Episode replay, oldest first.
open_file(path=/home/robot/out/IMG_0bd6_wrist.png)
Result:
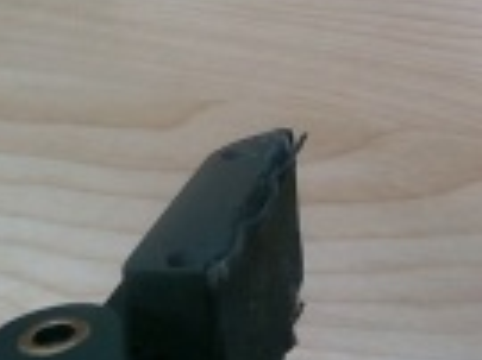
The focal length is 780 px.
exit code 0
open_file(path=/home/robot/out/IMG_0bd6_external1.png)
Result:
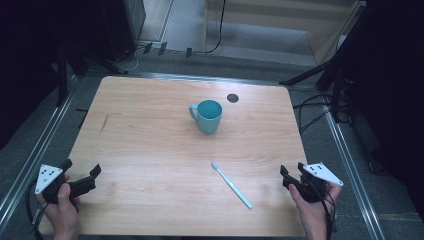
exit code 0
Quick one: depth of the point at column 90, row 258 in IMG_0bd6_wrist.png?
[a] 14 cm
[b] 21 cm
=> [b]
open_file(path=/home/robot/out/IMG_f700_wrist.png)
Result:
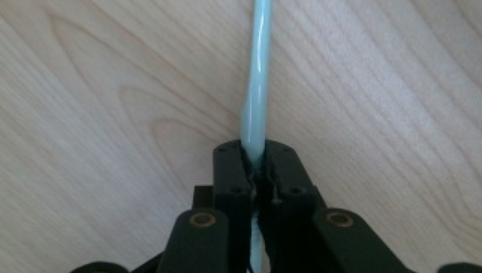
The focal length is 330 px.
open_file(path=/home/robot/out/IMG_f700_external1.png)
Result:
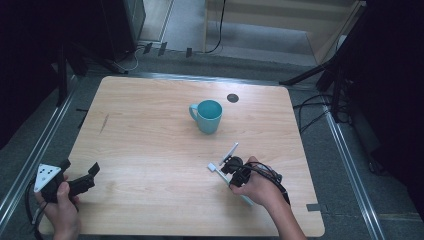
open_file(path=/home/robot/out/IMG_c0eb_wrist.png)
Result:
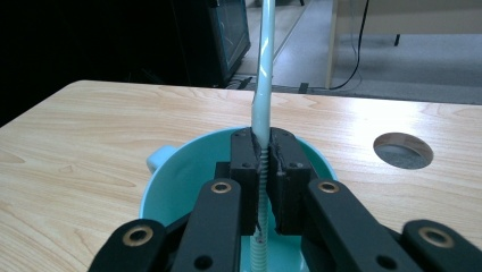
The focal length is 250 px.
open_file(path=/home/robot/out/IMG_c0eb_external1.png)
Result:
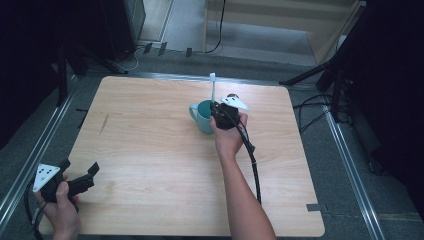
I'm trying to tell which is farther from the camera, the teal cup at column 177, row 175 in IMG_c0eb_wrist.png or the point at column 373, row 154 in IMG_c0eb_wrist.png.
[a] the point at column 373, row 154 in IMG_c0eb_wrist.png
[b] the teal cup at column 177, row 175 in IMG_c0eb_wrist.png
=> [a]
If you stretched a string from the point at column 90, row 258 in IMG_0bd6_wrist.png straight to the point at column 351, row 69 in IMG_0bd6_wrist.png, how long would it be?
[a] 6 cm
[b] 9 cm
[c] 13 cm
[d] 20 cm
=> [b]
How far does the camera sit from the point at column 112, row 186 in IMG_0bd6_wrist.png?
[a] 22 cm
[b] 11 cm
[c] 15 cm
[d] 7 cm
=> [a]
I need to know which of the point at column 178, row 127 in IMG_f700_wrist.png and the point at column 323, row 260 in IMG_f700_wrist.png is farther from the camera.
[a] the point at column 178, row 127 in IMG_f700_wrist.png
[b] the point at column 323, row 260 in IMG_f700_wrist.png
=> [a]
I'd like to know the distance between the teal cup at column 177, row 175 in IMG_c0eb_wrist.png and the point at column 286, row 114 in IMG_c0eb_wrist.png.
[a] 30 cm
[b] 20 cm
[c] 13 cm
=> [b]
